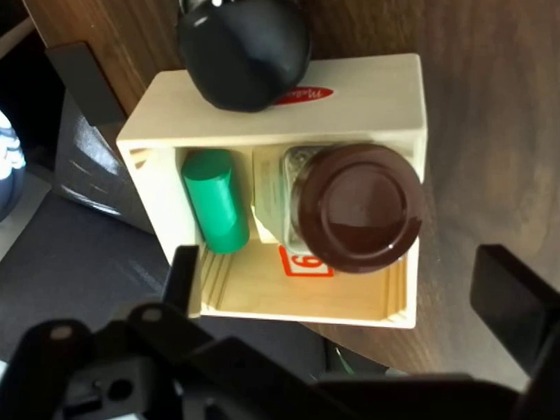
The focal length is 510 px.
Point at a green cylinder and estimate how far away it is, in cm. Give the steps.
Position in the image: (208, 172)
Opposite edges: (193, 208), (239, 194)
Apparent size = √((239 - 193)² + (208 - 194)²) = 48 px
True size ≈ 2.8 cm
Depth = focal length · true size / apparent size = 510 · 2.8 / 48 = 29.8 cm
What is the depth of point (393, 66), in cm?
22.9
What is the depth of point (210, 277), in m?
0.315
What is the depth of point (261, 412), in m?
0.079
